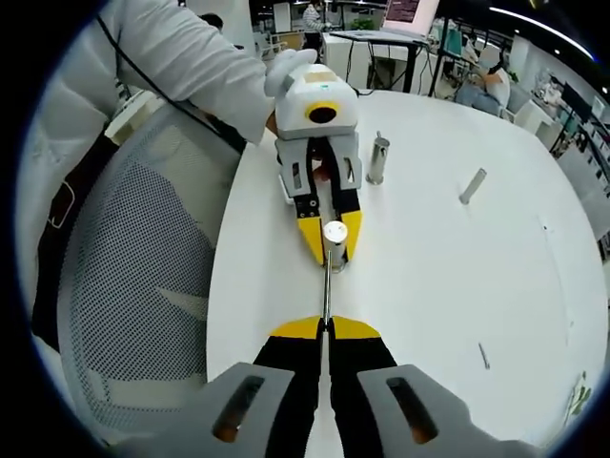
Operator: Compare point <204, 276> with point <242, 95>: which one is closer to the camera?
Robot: Point <242, 95>.
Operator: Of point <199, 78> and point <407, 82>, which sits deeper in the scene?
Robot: Point <407, 82>.
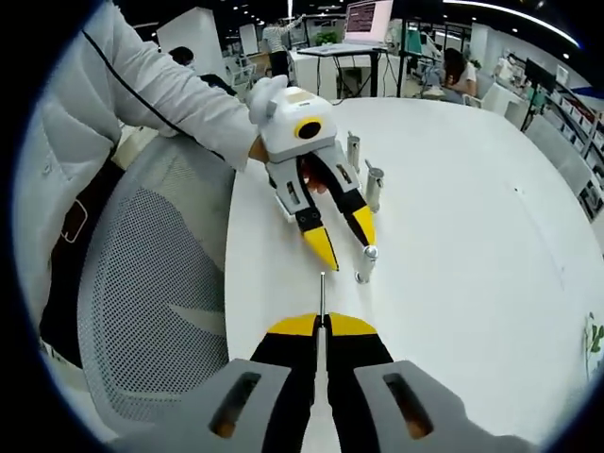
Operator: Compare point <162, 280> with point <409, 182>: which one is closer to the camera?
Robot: Point <162, 280>.
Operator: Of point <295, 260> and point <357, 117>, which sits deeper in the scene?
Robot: Point <357, 117>.
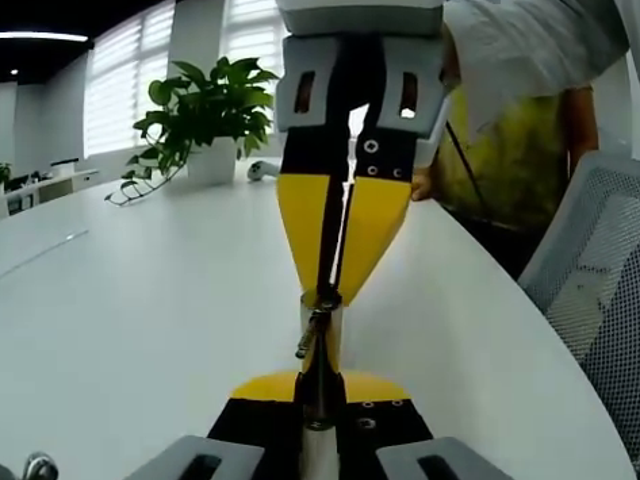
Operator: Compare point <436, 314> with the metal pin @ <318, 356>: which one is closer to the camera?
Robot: The metal pin @ <318, 356>.
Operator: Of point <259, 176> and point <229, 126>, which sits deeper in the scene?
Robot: Point <259, 176>.
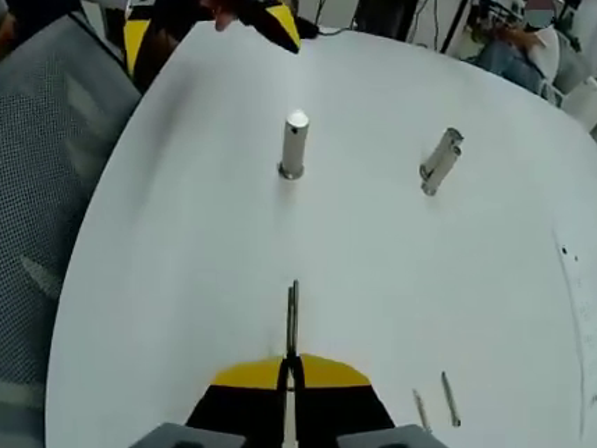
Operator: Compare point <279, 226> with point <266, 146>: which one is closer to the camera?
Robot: Point <279, 226>.
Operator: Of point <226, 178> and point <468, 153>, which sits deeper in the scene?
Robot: Point <468, 153>.
